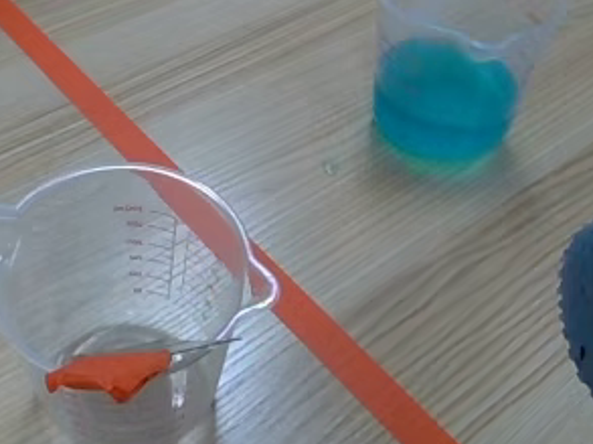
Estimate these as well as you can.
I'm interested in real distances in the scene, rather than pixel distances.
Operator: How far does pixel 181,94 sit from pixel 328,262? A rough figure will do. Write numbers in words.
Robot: one hundred forty-two millimetres
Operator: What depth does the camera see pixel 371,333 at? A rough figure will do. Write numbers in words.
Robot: three hundred sixty-nine millimetres
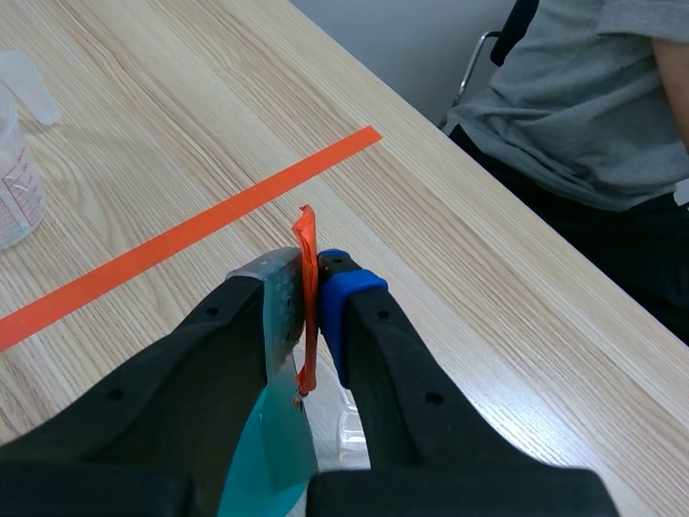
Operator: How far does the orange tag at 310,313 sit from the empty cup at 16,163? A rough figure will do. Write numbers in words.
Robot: two hundred thirty-three millimetres
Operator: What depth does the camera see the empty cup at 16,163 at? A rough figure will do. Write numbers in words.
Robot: two hundred forty-six millimetres
